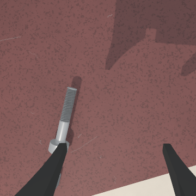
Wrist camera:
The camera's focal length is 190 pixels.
How far must the arm move sideways so the gripper is aligned with the bolt located at <64, 120>?
[a] 60 mm to the left
[b] 60 mm to the right
[a]
How much more forward travel do the fingers need to be level with the bolt located at <64, 120>?
[a] 146 mm
[b] 66 mm
[c] 30 mm
[b]
